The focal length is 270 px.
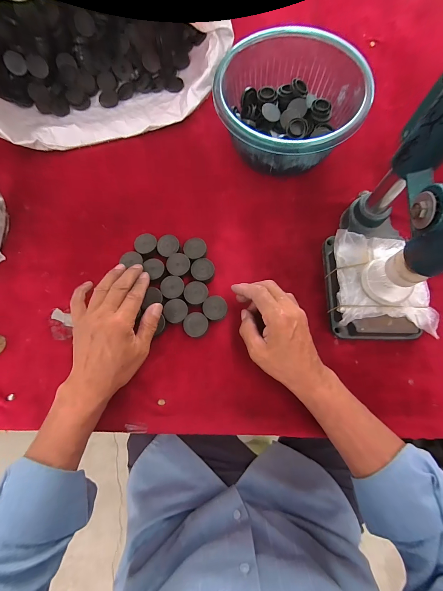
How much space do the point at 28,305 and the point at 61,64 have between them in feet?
1.424

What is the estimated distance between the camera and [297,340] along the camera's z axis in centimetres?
29.9

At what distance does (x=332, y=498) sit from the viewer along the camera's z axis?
440 mm

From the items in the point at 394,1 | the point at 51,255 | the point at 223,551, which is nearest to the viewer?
the point at 223,551

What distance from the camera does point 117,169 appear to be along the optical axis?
0.449 metres

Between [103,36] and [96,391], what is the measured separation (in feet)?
1.936

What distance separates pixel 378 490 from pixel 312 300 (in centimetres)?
21.9

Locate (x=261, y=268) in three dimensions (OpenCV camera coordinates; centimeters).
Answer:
(5.8, -3.9, 38.9)

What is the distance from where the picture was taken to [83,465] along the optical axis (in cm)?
97.0

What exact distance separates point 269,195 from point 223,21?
25.7 centimetres

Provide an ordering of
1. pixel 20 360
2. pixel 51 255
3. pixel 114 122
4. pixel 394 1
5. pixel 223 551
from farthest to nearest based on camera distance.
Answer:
pixel 394 1, pixel 114 122, pixel 51 255, pixel 20 360, pixel 223 551

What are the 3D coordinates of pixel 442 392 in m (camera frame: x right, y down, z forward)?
(0.279, 0.122, 0.337)

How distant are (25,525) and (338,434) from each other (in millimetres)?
324

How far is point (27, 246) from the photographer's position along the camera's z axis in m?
0.411

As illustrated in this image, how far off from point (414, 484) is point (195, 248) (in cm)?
36.0

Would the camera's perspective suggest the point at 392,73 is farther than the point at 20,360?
Yes

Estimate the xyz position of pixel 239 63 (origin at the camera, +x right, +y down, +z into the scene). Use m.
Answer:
(0.026, -0.348, 0.400)

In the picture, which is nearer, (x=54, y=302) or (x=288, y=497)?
(x=54, y=302)

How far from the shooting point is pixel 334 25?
524 mm

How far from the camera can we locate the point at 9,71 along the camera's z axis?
460 mm

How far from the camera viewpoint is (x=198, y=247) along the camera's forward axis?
15.09 inches

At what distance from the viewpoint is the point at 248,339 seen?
32.0 cm

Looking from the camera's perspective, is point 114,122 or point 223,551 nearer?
point 223,551
